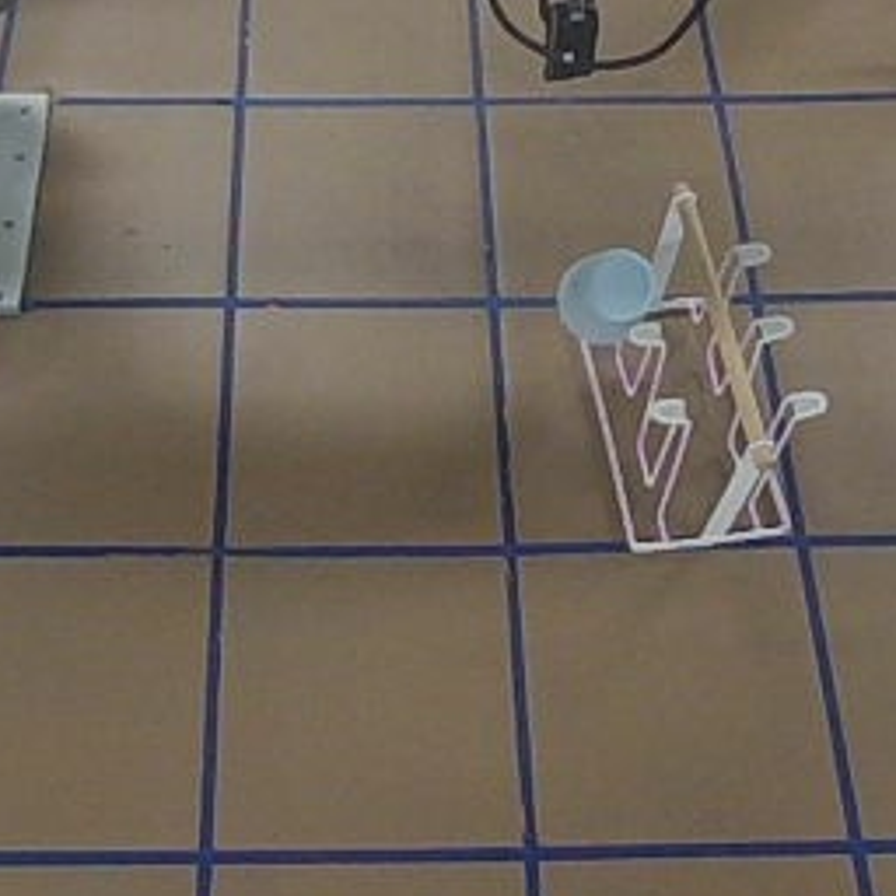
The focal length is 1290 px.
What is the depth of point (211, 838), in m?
0.951
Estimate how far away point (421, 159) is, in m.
1.261
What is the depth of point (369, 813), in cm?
95.9
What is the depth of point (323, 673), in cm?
101.1
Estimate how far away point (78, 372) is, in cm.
114.7
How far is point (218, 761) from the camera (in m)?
0.979
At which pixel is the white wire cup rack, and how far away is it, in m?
(694, 439), 1.111 m
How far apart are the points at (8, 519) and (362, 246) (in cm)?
40.3
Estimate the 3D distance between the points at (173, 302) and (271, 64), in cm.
29.3
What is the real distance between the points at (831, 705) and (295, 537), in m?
0.439
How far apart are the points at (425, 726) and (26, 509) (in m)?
0.376
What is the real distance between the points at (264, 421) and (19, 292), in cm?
26.2
